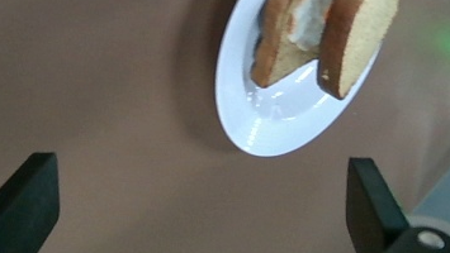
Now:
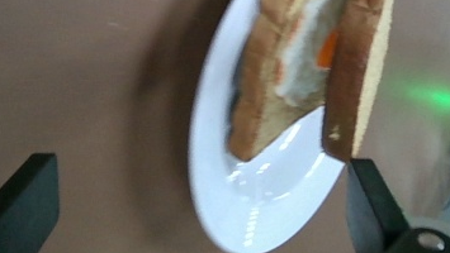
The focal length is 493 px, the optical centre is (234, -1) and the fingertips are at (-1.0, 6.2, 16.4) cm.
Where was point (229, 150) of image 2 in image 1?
[251, 78]
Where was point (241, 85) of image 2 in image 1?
[263, 31]
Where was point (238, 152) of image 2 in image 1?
[258, 80]
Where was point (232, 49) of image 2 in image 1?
[256, 4]
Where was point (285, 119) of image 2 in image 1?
[299, 59]
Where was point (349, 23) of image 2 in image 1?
out of view
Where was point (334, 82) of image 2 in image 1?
[326, 38]
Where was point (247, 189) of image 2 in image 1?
[263, 109]
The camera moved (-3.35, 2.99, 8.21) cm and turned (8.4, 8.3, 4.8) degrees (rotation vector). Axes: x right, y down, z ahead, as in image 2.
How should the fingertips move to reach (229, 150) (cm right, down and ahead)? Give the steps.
Same point in image 1: (251, 78)
Lens distortion: small
With the camera's turn undone = (251, 78) rotated by (-8.4, -8.3, -4.8) degrees = (189, 156)
Shift in x = 189 - 229 = -40 px
Pixels from centre = 189 - 234 = -45 px
Depth = (focal length * move right - pixels from centre * move ahead) / shift = (493 * (-3.35) - (-45) * 8.21) / (-40) = (-1651.55 - (-369.45)) / (-40) = -1282.1 / (-40) = 32.1 cm
Right of the camera = (x - centre x) * depth / focal length = (229 - 234) * 32.1 / 493 = -0.3 cm
Down from the camera = (y - centre y) * depth / focal length = (150 - (-1)) * 32.1 / 493 = 9.8 cm
From the fingertips = (right, down, depth) - fingertips = (-0.3, 9.8, 32.1) - (-1.0, 6.2, 16.4) = (0.7, 3.6, 15.7) cm
Between the fingers? no
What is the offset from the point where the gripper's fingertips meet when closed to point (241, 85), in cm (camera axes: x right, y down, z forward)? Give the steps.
Same point in image 1: (263, 31)
Lens distortion: small
With the camera's turn undone = (263, 31) rotated by (-8.4, -8.3, -4.8) degrees = (197, 105)
Shift in x = 197 - 241 = -44 px
Pixels from centre = 197 - 234 = -37 px
Depth = (focal length * move right - pixels from centre * move ahead) / shift = (493 * (-3.35) - (-37) * 8.21) / (-44) = (-1651.55 - (-303.77)) / (-44) = -1347.78 / (-44) = 30.6 cm
Right of the camera = (x - centre x) * depth / focal length = (241 - 234) * 30.6 / 493 = 0.4 cm
Down from the camera = (y - centre y) * depth / focal length = (85 - (-1)) * 30.6 / 493 = 5.3 cm
From the fingertips = (right, down, depth) - fingertips = (0.4, 5.3, 30.6) - (-1.0, 6.2, 16.4) = (1.4, -0.9, 14.2) cm
Between the fingers? no
